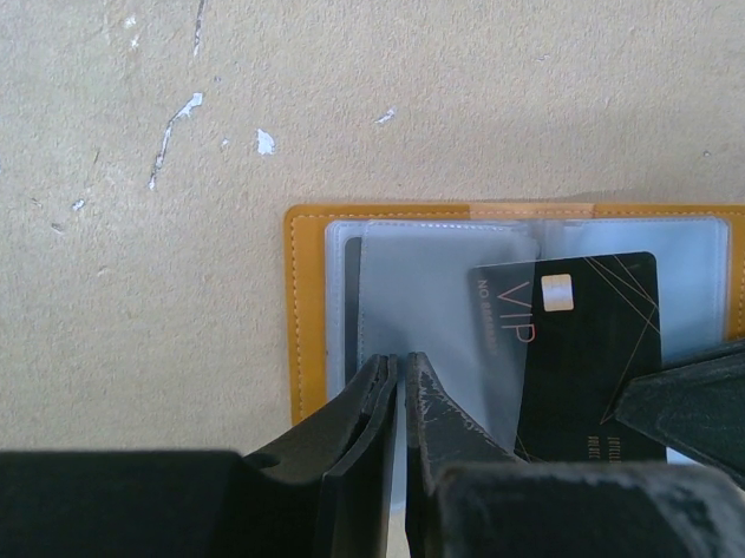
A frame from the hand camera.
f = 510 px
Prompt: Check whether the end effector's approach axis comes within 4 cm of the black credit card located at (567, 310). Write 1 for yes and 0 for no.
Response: 0

